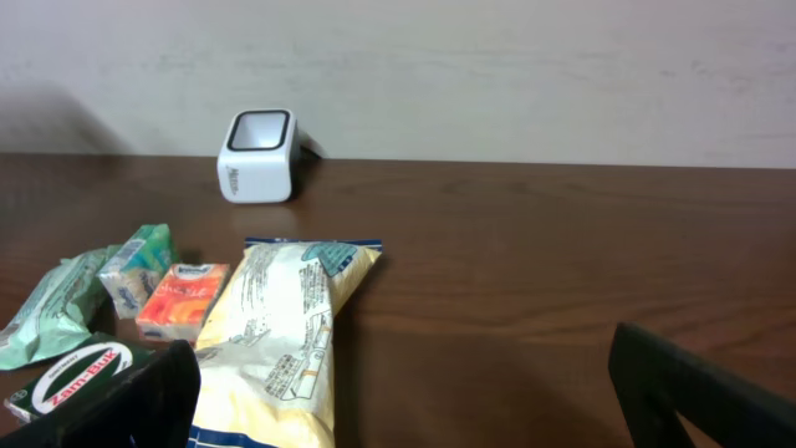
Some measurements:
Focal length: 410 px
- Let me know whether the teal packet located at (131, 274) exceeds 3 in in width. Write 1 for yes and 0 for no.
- 0
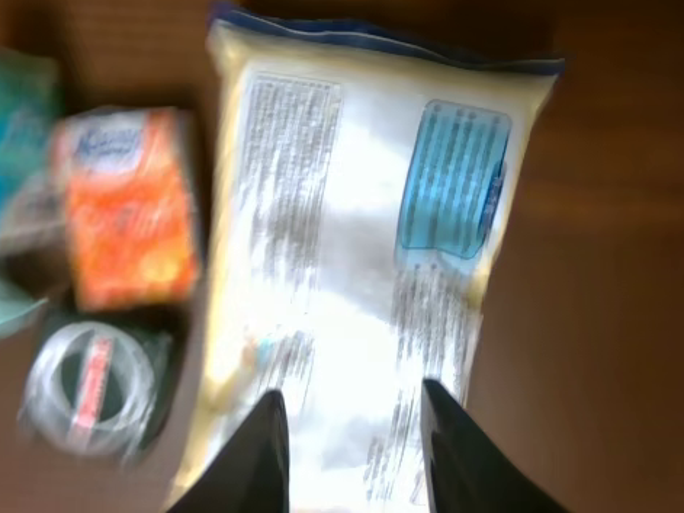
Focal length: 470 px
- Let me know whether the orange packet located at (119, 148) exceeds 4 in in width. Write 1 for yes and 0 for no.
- 0
